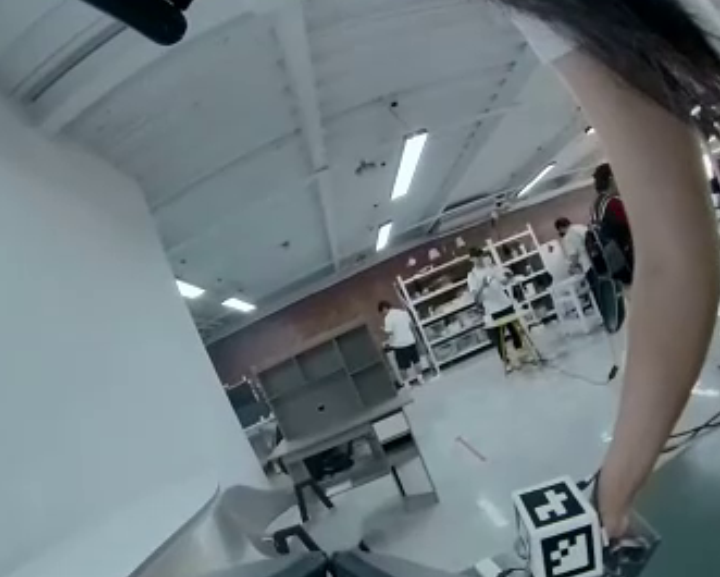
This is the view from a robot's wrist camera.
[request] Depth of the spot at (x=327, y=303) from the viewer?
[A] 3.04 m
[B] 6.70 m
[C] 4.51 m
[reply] C
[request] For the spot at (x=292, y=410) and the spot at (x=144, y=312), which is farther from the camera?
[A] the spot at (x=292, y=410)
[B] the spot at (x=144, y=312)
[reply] A
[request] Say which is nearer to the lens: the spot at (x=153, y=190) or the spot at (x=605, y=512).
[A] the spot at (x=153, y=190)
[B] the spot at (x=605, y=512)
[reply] B
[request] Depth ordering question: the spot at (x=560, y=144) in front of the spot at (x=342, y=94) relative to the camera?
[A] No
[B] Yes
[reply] A
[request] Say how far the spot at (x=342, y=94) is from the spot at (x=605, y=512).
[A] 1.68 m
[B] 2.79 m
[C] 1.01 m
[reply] B
